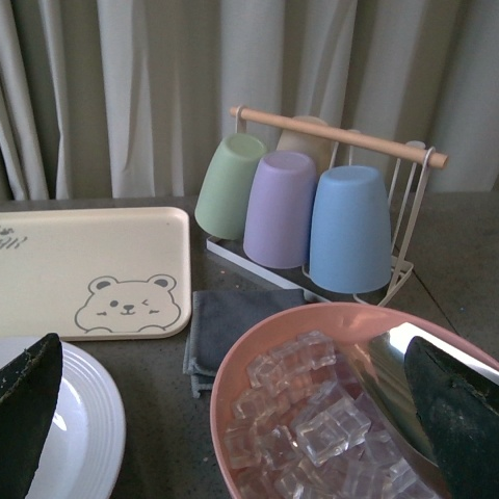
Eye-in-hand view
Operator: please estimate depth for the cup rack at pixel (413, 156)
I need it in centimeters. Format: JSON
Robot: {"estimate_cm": 37.9}
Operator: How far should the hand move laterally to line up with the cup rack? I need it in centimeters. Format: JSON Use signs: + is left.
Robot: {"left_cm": -18.8}
